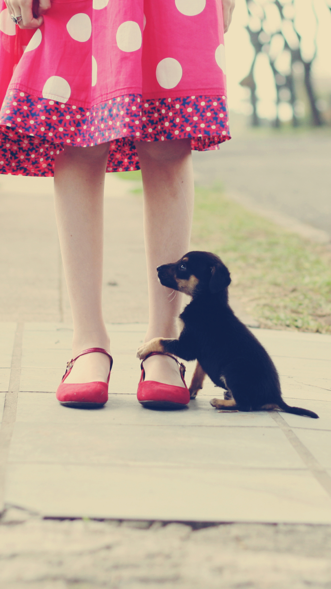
Question: Say the depth of the black puppy located at (218, 338). (Unit: m) Answer in JSON.
Answer: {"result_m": 1.58}

Question: How wide is the red flat shoe located at (84, 389) from the gripper's point of view (m)? Answer in JSON.
Answer: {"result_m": 0.08}

Question: The red flat shoe located at (84, 389) is how far from the camera (m)? Answer in JSON.
Answer: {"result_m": 1.50}

